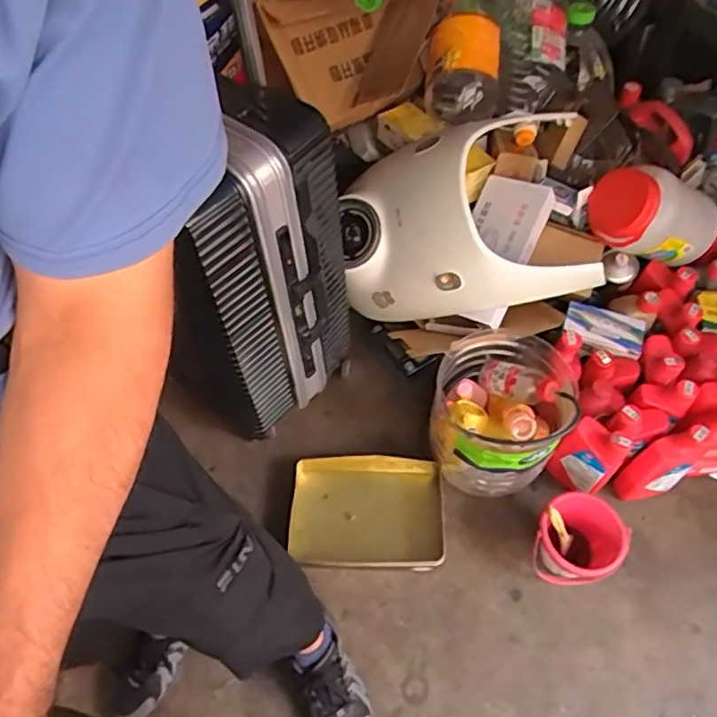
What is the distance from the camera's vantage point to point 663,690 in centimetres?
110.8

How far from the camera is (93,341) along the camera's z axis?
0.31 meters

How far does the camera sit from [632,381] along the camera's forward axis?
1.26 meters

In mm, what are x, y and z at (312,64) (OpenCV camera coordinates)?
(-101, -647, 1341)

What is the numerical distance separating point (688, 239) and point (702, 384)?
1.090ft

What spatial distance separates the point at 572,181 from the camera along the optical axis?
1.32 metres

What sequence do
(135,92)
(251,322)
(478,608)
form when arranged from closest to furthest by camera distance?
(135,92) → (251,322) → (478,608)

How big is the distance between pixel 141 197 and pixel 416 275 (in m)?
0.99

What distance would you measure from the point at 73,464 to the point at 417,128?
4.081 ft

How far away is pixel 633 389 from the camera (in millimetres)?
1219

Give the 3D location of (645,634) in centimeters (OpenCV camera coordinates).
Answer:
(56.0, 53.7, 117.3)

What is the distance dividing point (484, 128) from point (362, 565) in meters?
0.92

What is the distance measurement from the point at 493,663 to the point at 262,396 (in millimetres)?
671

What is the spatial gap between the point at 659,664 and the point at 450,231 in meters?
0.91

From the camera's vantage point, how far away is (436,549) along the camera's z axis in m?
1.21

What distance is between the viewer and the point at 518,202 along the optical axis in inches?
52.06

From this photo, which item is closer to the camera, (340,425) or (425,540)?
(425,540)

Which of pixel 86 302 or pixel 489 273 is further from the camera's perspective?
pixel 489 273

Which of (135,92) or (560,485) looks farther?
(560,485)

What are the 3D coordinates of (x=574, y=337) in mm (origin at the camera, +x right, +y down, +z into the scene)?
(433, -42, 1212)

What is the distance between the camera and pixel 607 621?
1.19 metres

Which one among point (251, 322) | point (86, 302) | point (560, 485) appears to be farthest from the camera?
point (560, 485)

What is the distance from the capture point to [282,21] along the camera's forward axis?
130.6 cm
